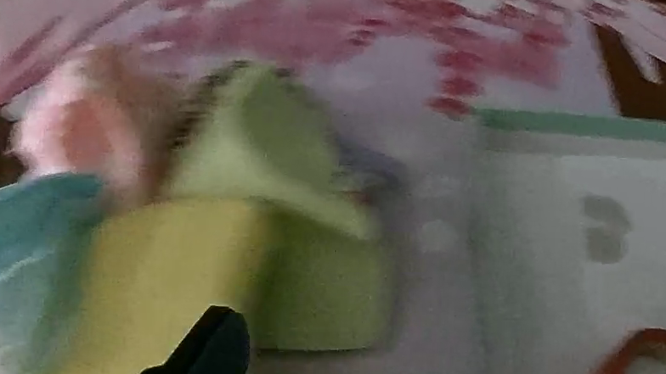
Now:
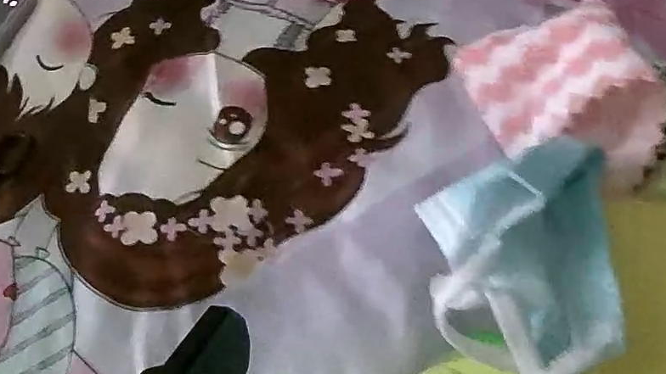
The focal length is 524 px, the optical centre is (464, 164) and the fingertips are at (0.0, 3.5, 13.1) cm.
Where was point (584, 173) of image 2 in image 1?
[54, 202]
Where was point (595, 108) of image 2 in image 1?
[68, 139]
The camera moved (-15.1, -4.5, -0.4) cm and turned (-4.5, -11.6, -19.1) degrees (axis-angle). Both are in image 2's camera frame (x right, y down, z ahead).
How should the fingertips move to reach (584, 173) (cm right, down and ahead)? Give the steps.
In image 1: (54, 202)
Lens distortion: too large to triangulate
Depth by eye ≈ 17.0 cm
Right of the camera = (x - centre x) * depth / focal length = (584 - 464) * 17.0 / 524 = 3.9 cm
Down from the camera = (y - centre y) * depth / focal length = (173 - 164) * 17.0 / 524 = 0.3 cm
Offset = (right, down, depth) - fingertips = (3.9, 0.3, 17.0) - (0.0, 3.5, 13.1) = (3.9, -3.2, 3.9) cm
Between the fingers? no
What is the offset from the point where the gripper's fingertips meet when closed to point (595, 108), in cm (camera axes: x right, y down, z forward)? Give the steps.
In image 1: (68, 139)
Lens distortion: too large to triangulate
Depth by eye ≈ 18.4 cm
Right of the camera ≈ 4.8 cm
Down from the camera ≈ -2.0 cm
Offset = (right, down, depth) - fingertips = (4.8, -2.0, 18.4) - (0.0, 3.5, 13.1) = (4.8, -5.5, 5.3) cm
Between the fingers? no
